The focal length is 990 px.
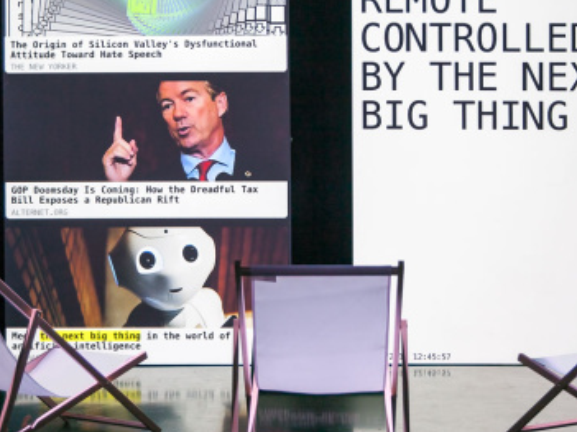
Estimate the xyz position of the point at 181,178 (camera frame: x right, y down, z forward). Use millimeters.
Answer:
(-594, -211, 5628)

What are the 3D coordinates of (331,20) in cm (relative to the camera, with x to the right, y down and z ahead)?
(25, -114, 576)

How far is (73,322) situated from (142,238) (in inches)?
23.9

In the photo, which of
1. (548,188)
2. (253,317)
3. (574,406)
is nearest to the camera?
(253,317)

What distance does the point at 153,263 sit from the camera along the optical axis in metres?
5.63

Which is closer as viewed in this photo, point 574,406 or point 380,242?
point 574,406

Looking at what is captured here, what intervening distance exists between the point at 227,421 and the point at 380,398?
2.61 feet

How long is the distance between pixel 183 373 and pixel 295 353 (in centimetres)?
219

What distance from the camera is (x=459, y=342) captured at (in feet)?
18.0

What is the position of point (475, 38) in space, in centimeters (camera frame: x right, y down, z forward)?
(106, -101, 556)

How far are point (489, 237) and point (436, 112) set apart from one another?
770 mm

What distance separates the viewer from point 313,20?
18.9 feet

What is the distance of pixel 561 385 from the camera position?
11.5ft

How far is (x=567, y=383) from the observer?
3509 millimetres

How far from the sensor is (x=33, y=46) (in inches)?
226

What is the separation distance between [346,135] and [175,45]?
109cm

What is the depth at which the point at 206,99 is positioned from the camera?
5637 millimetres

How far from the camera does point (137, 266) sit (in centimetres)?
564

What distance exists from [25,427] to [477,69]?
10.4 ft

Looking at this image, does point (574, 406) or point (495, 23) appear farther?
point (495, 23)

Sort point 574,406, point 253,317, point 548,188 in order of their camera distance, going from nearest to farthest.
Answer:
point 253,317 < point 574,406 < point 548,188

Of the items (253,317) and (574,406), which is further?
(574,406)

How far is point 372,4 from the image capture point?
5.66 meters
